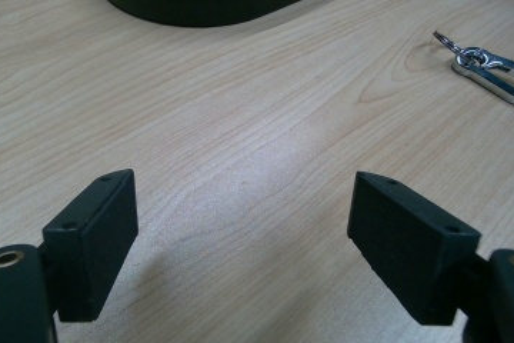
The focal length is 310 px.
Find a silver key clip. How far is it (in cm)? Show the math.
Location: (476, 60)
Endpoints: (469, 78), (485, 50)
Apparent size = √((485 − 469)² + (78 − 50)²) = 32 px
Physical size ≈ 1.8 cm
Depth = focal length × physical size ÷ apparent size = 310 × 1.8 ÷ 32 = 17.4 cm
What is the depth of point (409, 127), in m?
0.155
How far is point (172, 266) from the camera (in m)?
0.112
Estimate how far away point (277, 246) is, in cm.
11.8
